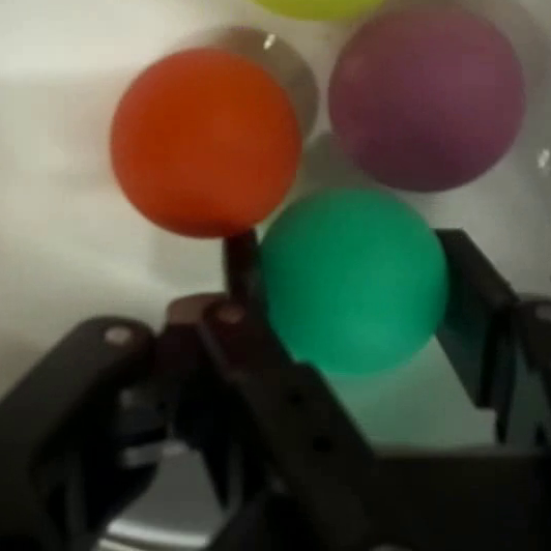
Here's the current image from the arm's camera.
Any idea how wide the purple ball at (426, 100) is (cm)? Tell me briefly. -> Somewhere near 3.7 centimetres.
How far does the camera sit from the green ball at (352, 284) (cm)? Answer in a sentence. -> It's about 13.8 centimetres away.
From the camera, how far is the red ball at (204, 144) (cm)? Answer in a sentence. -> The red ball at (204, 144) sits about 13.7 centimetres away.
